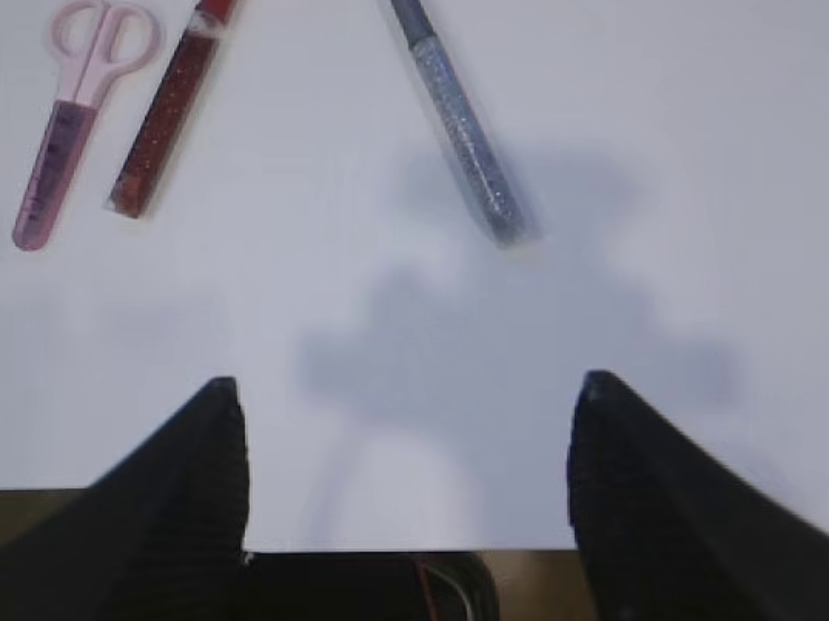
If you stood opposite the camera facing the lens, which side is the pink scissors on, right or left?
Right
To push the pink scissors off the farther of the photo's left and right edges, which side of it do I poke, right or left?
Left
